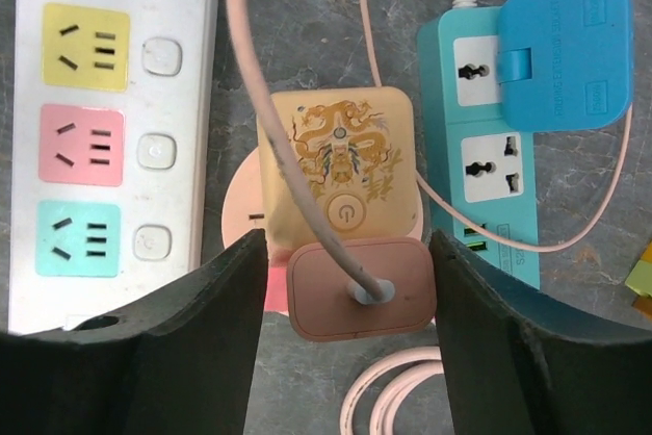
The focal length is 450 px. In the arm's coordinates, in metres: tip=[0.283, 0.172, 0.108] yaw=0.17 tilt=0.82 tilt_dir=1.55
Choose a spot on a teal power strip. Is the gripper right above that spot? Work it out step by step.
Teal power strip: pixel (457, 34)
Where the gripper would land: (347, 237)
Error right in the image ≈ 0.067 m
Error up in the image ≈ 0.084 m
Image right, in the arm's axes = (cos(yaw), sin(yaw)) = (cos(0.17), sin(0.17)) = (0.986, 0.169)
Image up, in the arm's axes = (-sin(yaw), cos(yaw)) = (-0.169, 0.986)
Move = error right · image right + error up · image up = 0.067 · (0.986, 0.169) + 0.084 · (-0.169, 0.986) = (0.052, 0.094) m
New position = tip + move = (0.283, 0.172) + (0.052, 0.094) = (0.335, 0.266) m
Distance to move = √(0.052² + 0.094²) = 0.107 m
Lined up (within 0.02 m)? 0.107 ≥ 0.02, so no
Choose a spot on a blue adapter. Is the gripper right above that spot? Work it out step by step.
Blue adapter: pixel (564, 21)
Where the gripper would land: (347, 237)
Error right in the image ≈ 0.103 m
Error up in the image ≈ 0.084 m
Image right, in the arm's axes = (cos(yaw), sin(yaw)) = (cos(0.17), sin(0.17)) = (0.986, 0.169)
Image up, in the arm's axes = (-sin(yaw), cos(yaw)) = (-0.169, 0.986)
Move = error right · image right + error up · image up = 0.103 · (0.986, 0.169) + 0.084 · (-0.169, 0.986) = (0.087, 0.100) m
New position = tip + move = (0.283, 0.172) + (0.087, 0.100) = (0.370, 0.272) m
Distance to move = √(0.087² + 0.100²) = 0.133 m
Lined up (within 0.02 m)? 0.133 ≥ 0.02, so no
